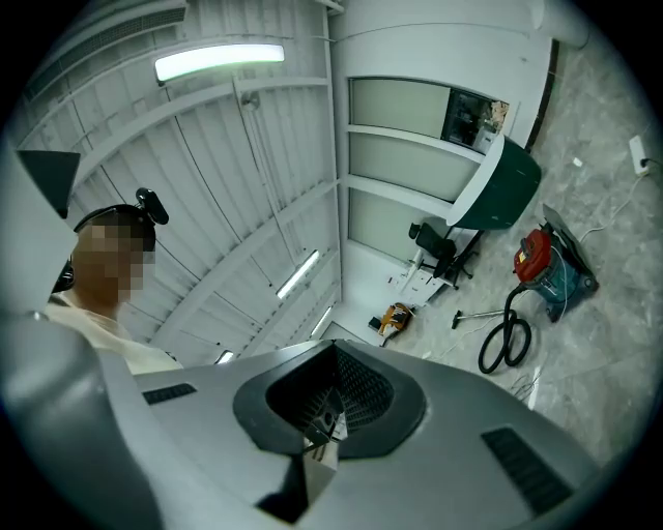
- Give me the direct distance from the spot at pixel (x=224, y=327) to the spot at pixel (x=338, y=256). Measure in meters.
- 3.383 meters.
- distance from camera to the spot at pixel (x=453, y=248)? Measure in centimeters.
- 217.2 centimeters.
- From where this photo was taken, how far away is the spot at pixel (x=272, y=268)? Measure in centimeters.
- 270.6 centimeters.
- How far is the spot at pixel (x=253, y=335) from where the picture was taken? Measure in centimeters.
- 299.7 centimeters.
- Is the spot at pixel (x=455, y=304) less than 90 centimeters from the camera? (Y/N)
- N.
